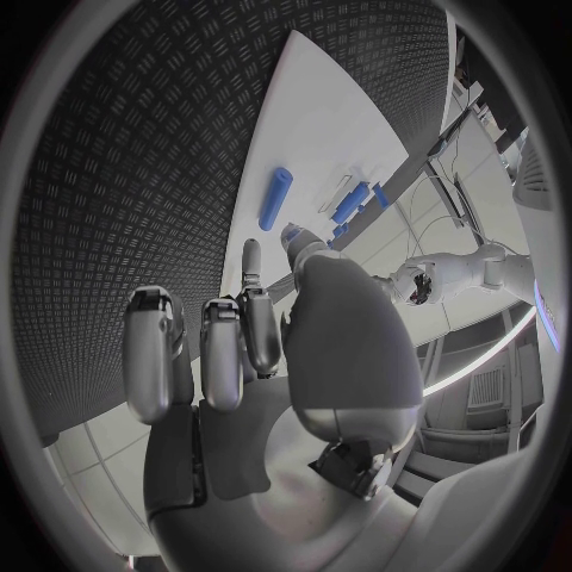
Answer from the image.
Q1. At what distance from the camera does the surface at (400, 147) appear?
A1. 20.3 centimeters

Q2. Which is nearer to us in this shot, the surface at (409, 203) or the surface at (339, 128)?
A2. The surface at (339, 128)

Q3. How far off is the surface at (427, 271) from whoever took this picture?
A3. 33.5 centimeters

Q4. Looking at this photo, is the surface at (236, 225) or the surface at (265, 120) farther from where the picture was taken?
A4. The surface at (236, 225)

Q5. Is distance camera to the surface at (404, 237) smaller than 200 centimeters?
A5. Yes

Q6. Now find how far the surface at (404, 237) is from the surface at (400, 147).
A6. 151.8 centimeters

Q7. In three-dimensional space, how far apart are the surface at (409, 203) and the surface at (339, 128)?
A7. 167.8 centimeters

